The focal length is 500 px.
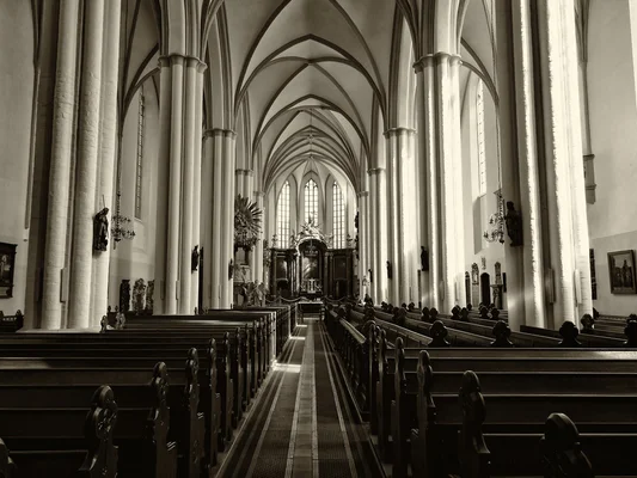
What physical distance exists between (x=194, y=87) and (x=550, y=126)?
8.46 metres

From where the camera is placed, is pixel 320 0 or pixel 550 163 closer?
pixel 550 163

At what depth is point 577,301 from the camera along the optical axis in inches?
276

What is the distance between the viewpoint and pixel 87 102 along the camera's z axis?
6.97 m

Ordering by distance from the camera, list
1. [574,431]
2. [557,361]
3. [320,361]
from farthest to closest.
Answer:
[320,361], [557,361], [574,431]

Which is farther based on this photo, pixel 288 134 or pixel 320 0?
pixel 288 134

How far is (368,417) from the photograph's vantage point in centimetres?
607

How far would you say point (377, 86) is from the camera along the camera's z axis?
19.4m

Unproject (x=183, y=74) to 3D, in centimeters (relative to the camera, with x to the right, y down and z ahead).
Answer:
(-335, -407, 1240)

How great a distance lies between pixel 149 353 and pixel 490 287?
1702cm

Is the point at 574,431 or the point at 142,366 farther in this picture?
the point at 142,366

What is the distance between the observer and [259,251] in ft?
99.2

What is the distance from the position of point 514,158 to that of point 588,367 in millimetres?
5098

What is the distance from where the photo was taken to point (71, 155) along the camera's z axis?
22.3 feet

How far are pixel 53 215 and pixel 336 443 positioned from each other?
463 cm

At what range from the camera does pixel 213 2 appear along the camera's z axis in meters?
13.5

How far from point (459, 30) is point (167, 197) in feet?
28.1

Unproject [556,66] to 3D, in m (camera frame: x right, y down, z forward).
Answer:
(3.50, -2.54, 7.46)

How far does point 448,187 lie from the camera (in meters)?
12.7

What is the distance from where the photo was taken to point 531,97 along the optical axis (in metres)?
7.62

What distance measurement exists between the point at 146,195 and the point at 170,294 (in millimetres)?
9286

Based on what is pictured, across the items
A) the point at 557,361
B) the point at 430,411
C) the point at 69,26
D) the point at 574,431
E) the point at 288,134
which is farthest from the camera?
the point at 288,134

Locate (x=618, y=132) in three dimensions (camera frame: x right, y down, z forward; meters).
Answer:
(7.23, -2.58, 12.26)
